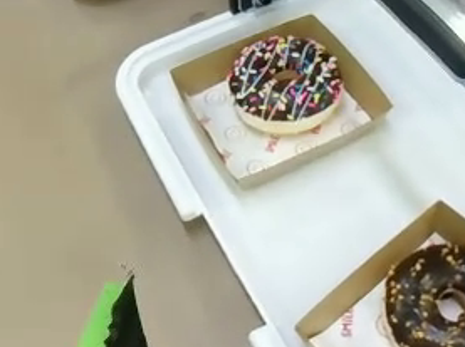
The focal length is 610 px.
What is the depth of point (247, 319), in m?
0.410
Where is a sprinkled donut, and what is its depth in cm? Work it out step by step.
Pixel: (286, 84)
Edges: (233, 98), (337, 71)
Span in pixels = √((337 - 233)² + (98 - 71)²) = 107 px
Real span ≈ 8.8 cm
Depth = focal length × real span / span in pixels = 610 × 8.8 / 107 = 50.2 cm
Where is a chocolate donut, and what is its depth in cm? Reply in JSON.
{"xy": [432, 274], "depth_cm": 39.1}
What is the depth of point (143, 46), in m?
0.573
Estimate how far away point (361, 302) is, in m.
0.405
